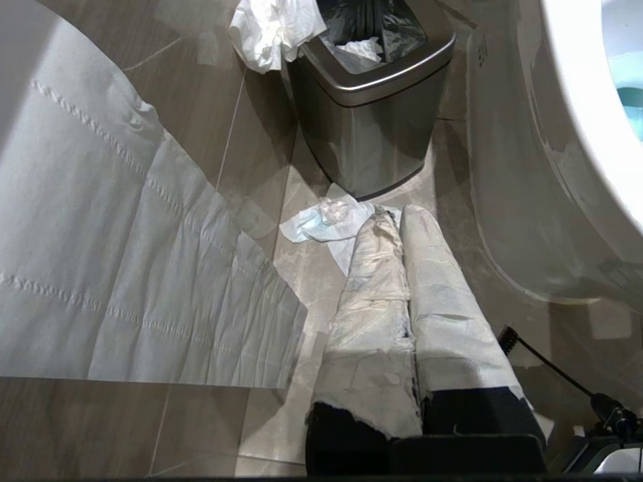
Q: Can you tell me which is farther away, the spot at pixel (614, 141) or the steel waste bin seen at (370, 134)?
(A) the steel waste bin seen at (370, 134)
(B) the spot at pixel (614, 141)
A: (A)
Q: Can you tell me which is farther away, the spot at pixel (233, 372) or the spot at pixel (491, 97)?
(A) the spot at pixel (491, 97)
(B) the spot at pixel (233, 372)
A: (A)
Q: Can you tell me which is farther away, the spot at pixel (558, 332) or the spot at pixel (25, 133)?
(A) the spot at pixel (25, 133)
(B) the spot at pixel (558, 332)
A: (B)
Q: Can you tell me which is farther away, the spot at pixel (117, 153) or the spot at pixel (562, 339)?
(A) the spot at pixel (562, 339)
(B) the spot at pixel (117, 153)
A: (A)
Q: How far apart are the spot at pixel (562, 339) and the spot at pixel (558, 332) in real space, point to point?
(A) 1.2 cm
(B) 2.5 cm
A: (A)
